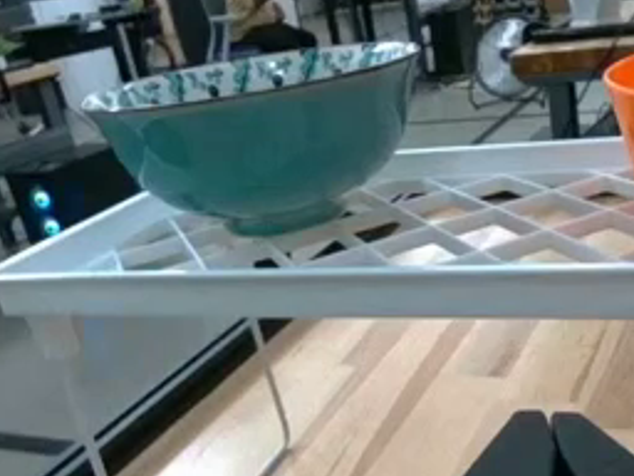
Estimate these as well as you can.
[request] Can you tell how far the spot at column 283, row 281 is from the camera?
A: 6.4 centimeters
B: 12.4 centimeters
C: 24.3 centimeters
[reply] C
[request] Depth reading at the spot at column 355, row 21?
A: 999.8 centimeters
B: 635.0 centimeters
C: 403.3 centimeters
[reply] C
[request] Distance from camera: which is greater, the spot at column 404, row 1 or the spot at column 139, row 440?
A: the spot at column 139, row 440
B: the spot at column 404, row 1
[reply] B
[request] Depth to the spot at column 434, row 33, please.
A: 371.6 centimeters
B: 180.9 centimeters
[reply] A
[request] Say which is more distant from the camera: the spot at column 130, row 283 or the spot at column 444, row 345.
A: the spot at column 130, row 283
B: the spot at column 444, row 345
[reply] B
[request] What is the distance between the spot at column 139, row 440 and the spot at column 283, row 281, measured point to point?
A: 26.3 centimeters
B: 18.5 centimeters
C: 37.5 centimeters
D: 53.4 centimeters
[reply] A
